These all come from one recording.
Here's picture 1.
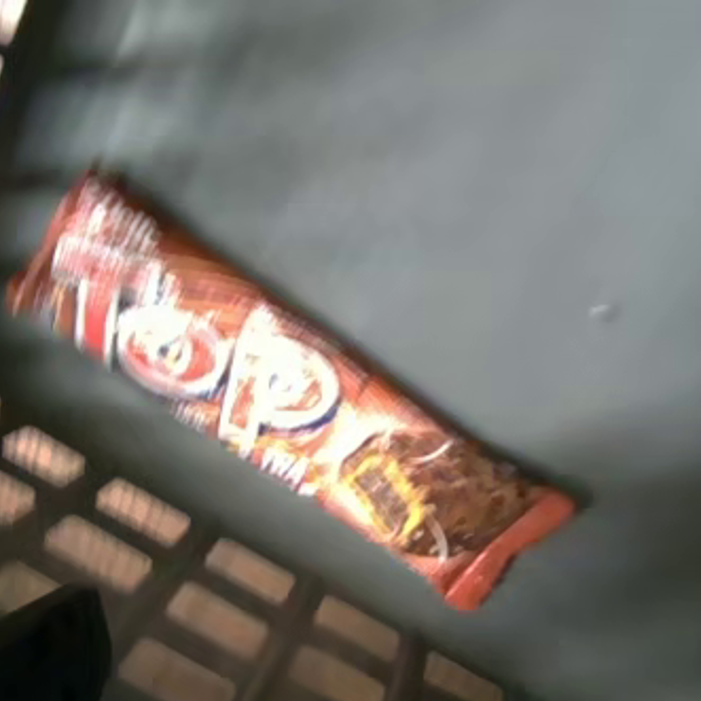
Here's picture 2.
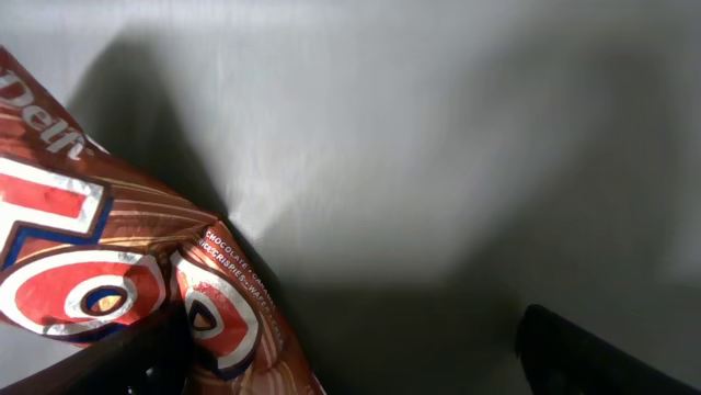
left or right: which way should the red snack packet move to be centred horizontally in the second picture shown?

right

